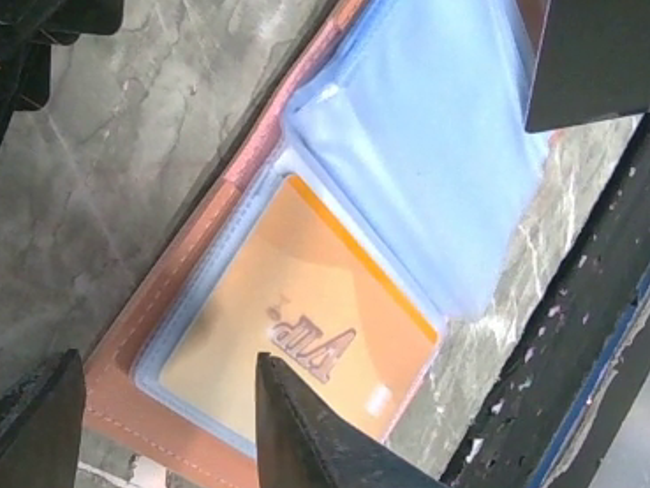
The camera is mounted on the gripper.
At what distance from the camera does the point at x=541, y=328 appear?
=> 30.1cm
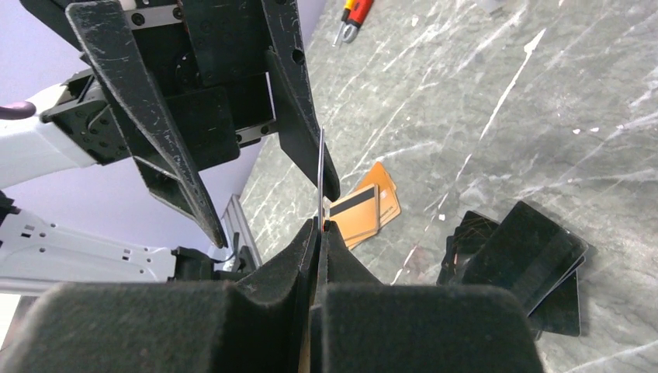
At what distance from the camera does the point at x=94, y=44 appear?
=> 14.5cm
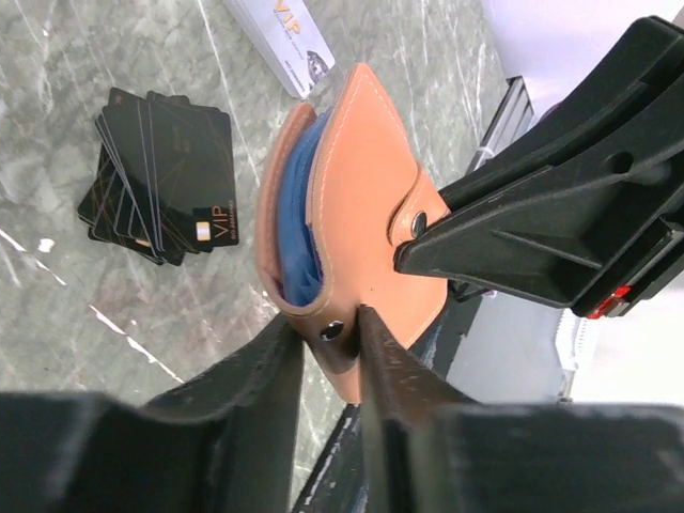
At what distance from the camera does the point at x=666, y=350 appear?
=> 84.3cm
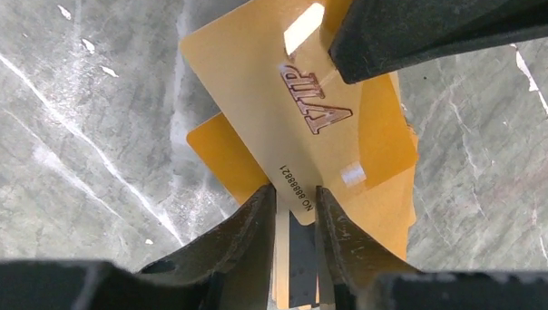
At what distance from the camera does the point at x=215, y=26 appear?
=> 11.7cm
